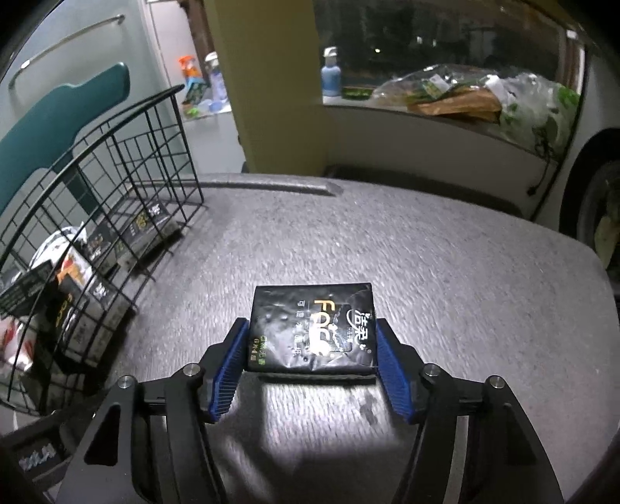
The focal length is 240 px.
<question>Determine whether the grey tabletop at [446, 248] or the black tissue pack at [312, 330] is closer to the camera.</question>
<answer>The black tissue pack sits closer.</answer>
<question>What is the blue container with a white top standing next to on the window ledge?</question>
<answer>Clear plastic bags</answer>
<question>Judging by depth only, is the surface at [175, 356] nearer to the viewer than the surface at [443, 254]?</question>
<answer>yes</answer>
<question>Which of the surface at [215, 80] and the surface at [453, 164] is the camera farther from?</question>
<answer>The surface at [215, 80] is farther.</answer>
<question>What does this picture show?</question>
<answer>A two-fingered gripper holds a small black packet over a grey tabletop, with a wire basket of packets on the left and a window ledge holding bottles and plastic bags behind.</answer>
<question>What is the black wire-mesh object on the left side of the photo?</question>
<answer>A wire basket</answer>
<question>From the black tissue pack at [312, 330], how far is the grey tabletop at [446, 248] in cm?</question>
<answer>Around 10.6 centimeters, point to point.</answer>
